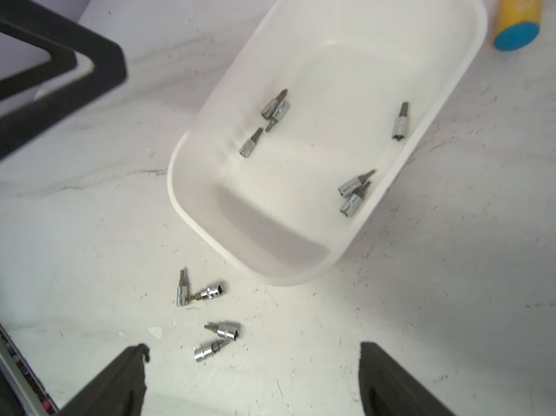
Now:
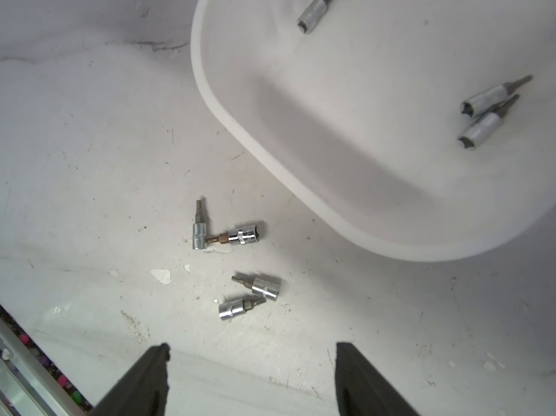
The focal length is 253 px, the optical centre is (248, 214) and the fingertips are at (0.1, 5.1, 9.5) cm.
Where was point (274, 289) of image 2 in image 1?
[233, 331]
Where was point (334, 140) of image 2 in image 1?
[267, 220]
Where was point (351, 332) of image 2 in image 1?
[292, 362]
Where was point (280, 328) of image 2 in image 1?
[241, 365]
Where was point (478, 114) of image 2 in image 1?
[346, 195]
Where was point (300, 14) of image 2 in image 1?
[240, 148]
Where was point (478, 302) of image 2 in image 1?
[377, 325]
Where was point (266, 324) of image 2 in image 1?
[231, 363]
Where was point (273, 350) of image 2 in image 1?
[237, 386]
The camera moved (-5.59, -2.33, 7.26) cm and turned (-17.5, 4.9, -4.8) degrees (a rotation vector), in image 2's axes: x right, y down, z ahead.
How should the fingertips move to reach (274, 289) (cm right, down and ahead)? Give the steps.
Same point in image 1: (233, 331)
Lens distortion: small
Without the rotation = (233, 331) rotated by (17.5, -4.9, 4.8) degrees = (207, 245)
Parallax in x = 207 - 274 = -67 px
Pixels from centre = 207 - 248 = -41 px
Depth = (focal length · move right - pixels from centre · move ahead) / parallax = (253 · (-5.59) - (-41) · 7.26) / (-67) = (-1414.27 - (-297.66)) / (-67) = -1116.61 / (-67) = 16.7 cm
Right of the camera ≈ 1.7 cm
Down from the camera ≈ 4.6 cm
Offset = (right, down, depth) - fingertips = (1.7, 4.6, 16.7) - (0.1, 5.1, 9.5) = (1.6, -0.5, 7.2) cm
Would the fingertips close on that exact spot? no
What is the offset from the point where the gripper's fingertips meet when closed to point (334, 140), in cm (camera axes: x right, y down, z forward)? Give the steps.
Same point in image 1: (267, 220)
Lens distortion: small
Without the rotation = (267, 220) rotated by (17.5, -4.9, 4.8) degrees = (248, 142)
Parallax in x = 248 - 334 = -86 px
Pixels from centre = 248 - 248 = 0 px
Depth = (focal length · move right - pixels from centre · move ahead) / parallax = (253 · (-5.59) - 0 · 7.26) / (-86) = (-1414.27 - 0) / (-86) = -1414.27 / (-86) = 16.4 cm
Right of the camera ≈ 5.6 cm
Down from the camera ≈ -4.5 cm
Offset = (right, down, depth) - fingertips = (5.6, -4.5, 16.4) - (0.1, 5.1, 9.5) = (5.5, -9.6, 6.9) cm
Would the fingertips close on that exact spot? no
